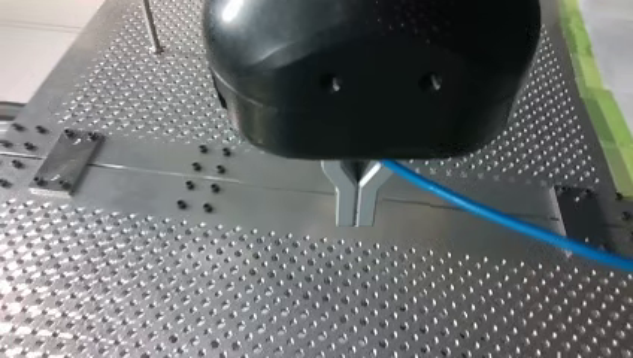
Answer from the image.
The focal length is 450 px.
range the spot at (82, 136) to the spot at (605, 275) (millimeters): 642
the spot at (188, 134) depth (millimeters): 598
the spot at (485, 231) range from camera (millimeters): 528
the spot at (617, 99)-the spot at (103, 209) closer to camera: spot at (103, 209)
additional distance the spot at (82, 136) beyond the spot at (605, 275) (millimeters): 80
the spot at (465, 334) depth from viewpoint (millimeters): 454
